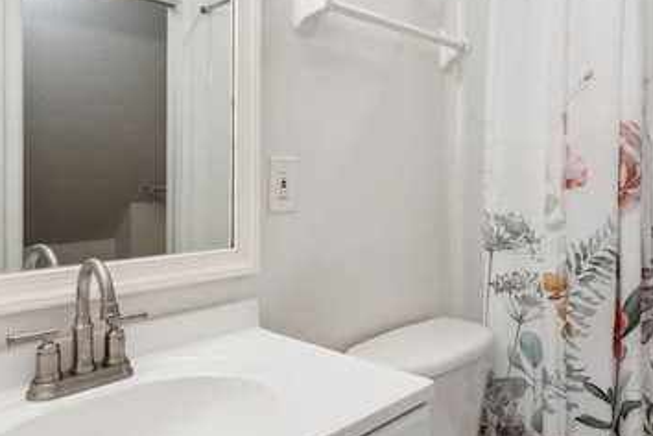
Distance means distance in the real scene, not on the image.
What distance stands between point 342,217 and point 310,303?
22 centimetres

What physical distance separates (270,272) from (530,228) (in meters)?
0.71

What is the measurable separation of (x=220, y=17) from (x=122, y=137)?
316mm

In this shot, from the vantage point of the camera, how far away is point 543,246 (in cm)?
144

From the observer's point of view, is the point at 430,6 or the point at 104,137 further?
the point at 430,6

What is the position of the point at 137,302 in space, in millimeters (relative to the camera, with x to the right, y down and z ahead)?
(-341, 148, 1049)

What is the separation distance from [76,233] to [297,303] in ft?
1.71

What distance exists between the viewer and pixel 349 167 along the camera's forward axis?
1.40 m

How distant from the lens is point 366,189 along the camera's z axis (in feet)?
4.77

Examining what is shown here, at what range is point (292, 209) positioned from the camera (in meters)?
1.28

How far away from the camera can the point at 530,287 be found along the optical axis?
149 cm

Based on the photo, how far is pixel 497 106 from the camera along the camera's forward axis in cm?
151

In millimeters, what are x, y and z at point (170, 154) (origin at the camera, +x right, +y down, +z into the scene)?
(-307, -129, 1112)

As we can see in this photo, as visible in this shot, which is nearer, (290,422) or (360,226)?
(290,422)

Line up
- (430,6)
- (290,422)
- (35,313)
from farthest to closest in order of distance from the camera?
1. (430,6)
2. (35,313)
3. (290,422)

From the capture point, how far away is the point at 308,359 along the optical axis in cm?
101

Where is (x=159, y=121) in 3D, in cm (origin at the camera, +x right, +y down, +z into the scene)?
(-33, -19, 110)

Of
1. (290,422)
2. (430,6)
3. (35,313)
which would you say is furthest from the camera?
(430,6)

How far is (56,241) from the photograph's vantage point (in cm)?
97

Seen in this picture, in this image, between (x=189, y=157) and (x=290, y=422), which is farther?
(x=189, y=157)

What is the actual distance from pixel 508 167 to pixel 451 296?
0.47 m

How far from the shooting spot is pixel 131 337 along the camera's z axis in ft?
3.36

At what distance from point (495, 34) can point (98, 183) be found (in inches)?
43.3
